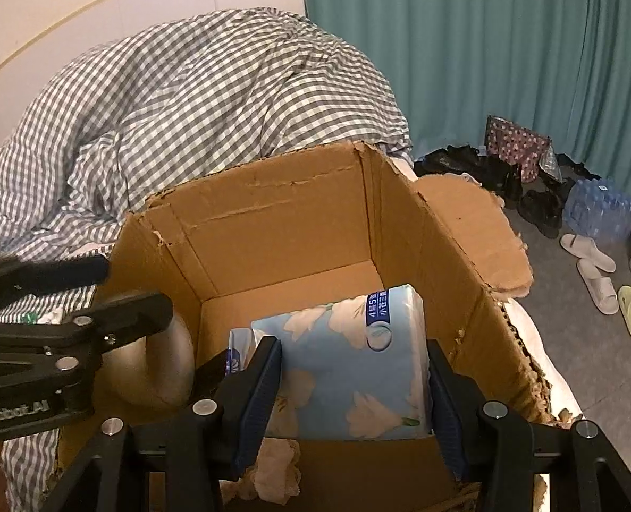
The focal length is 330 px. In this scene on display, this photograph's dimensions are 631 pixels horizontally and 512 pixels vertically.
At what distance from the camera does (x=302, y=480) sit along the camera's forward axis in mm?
221

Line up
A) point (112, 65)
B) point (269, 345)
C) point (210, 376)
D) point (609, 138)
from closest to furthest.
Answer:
1. point (269, 345)
2. point (210, 376)
3. point (112, 65)
4. point (609, 138)

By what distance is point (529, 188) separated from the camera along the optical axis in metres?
1.434

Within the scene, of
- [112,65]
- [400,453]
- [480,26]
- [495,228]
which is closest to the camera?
[495,228]

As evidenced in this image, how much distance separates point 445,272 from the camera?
18.4 cm

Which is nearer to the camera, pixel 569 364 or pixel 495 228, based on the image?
pixel 495 228

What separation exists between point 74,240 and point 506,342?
2.370ft

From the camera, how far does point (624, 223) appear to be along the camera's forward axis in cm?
102.7

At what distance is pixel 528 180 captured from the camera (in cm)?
145.3

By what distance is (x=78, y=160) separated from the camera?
1.425ft

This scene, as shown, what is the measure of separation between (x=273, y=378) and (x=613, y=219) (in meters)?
1.637

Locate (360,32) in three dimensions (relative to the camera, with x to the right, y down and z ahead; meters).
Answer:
(0.164, -0.960, 1.161)

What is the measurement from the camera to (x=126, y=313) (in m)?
0.118

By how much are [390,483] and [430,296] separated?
0.151 meters

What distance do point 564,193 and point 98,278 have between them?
1.868 metres

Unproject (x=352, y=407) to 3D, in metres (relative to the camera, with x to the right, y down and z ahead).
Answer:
(0.011, 0.050, 0.100)

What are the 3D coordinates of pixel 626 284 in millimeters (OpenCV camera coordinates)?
(1310, 118, 922)

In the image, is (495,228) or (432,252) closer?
(495,228)

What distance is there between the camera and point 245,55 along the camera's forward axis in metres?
0.448

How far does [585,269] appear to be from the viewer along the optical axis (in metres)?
1.001

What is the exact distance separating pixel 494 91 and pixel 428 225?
174.3 centimetres

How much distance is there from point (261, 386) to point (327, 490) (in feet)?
0.627

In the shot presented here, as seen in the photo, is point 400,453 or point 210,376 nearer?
point 400,453
